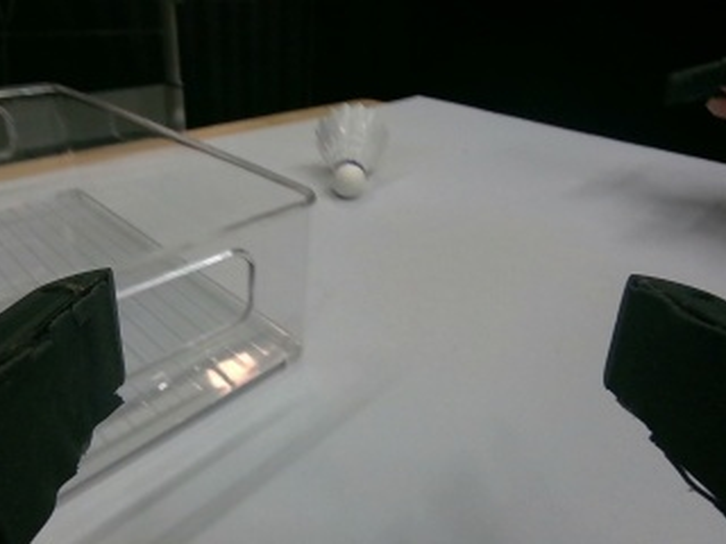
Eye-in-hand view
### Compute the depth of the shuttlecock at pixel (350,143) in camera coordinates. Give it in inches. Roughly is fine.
Looks like 15 inches.

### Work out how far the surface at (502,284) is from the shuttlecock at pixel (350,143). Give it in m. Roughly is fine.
approx 0.17 meters

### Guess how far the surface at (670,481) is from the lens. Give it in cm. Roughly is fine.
19 centimeters.

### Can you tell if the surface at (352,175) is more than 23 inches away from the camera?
No

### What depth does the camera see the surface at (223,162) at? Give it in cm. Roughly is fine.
Somewhere near 23 centimeters.

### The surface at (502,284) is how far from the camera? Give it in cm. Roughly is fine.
The camera is 28 centimeters from the surface at (502,284).

